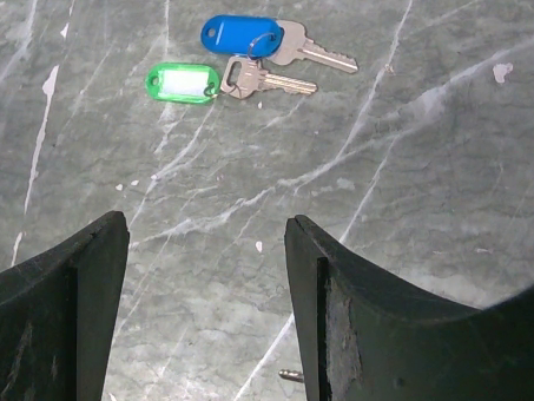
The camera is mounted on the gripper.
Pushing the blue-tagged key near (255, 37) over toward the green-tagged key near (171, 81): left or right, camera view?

Left.

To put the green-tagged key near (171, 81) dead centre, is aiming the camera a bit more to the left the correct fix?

Yes.

